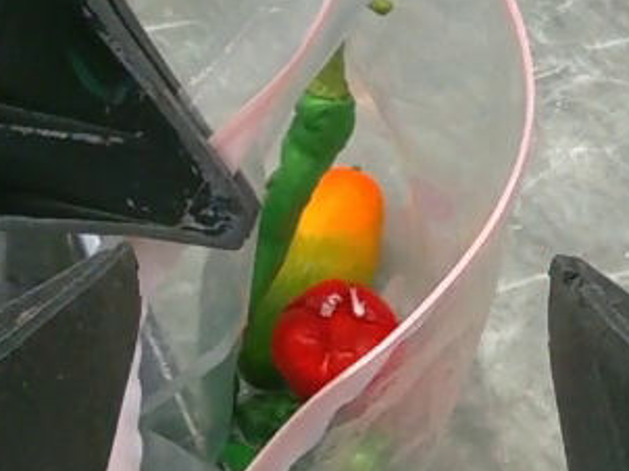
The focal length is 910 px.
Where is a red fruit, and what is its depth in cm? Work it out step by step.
Pixel: (334, 324)
Edge pixels: (278, 366), (374, 293)
Span in pixels = √((374 - 278)² + (366 - 293)²) = 121 px
True span ≈ 5.4 cm
Depth = focal length · true span / span in pixels = 910 · 5.4 / 121 = 40.6 cm
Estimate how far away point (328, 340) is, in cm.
39.9
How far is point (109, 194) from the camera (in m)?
0.217
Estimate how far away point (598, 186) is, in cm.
51.6
